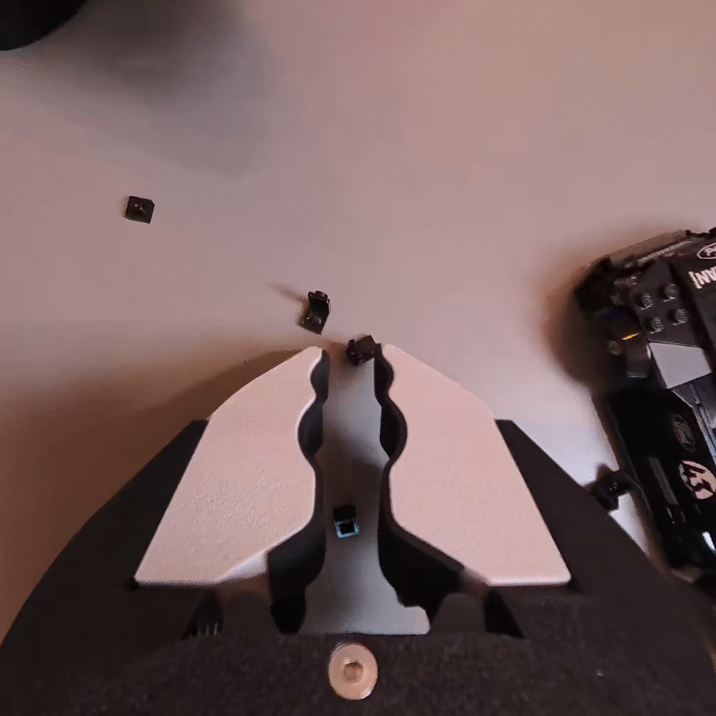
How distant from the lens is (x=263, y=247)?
159 millimetres

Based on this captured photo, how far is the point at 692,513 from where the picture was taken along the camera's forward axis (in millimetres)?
138

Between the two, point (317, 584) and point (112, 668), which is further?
point (317, 584)

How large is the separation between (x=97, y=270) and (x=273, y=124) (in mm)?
86

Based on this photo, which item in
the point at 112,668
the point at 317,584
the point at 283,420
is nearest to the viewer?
the point at 112,668

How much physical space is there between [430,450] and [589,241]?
0.414 feet

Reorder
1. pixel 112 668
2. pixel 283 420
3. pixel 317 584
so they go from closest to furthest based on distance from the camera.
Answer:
1. pixel 112 668
2. pixel 283 420
3. pixel 317 584

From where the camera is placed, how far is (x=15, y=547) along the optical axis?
5.48 inches

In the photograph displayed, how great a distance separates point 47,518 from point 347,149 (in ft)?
0.568

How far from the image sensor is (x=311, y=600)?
14.2 centimetres

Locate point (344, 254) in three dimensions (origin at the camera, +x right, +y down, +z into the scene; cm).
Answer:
(-0.5, -3.8, 16.0)

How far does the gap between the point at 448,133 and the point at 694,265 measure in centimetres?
9.8

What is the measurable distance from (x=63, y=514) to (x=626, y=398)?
7.96 inches

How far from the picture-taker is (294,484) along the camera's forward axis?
7.8cm

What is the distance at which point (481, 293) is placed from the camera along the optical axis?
6.32 inches

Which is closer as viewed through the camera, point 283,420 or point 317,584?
point 283,420

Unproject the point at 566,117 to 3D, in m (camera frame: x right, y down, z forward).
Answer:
(0.083, -0.095, 0.172)

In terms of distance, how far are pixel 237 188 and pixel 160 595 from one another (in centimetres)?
14.3

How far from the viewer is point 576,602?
0.059m

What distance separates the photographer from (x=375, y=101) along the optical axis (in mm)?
169

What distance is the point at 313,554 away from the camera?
7.1cm

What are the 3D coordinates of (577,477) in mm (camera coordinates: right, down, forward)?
(81, 45, 153)
